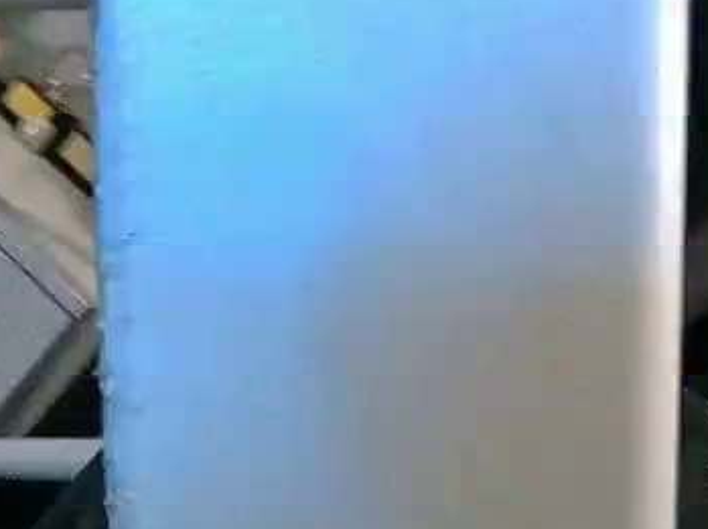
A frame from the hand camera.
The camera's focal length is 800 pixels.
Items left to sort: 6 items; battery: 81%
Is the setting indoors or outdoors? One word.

Indoors

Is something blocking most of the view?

Yes, a large flat panel

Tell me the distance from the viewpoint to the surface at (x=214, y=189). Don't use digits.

Sixty-one millimetres

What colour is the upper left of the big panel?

Bright blue

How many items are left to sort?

6 items

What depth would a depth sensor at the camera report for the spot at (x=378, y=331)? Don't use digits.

Sixty millimetres

